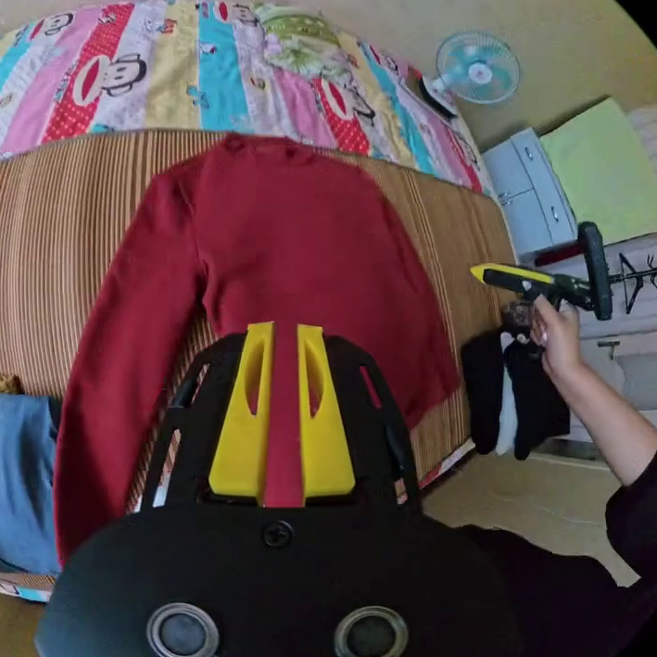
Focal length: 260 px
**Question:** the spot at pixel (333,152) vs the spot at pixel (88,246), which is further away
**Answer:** spot at pixel (333,152)

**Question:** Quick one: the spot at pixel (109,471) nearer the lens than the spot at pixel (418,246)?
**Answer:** yep

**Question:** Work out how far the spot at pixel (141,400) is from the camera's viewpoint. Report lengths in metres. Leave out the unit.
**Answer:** 0.291

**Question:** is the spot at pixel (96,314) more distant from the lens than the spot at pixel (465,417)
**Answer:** nope

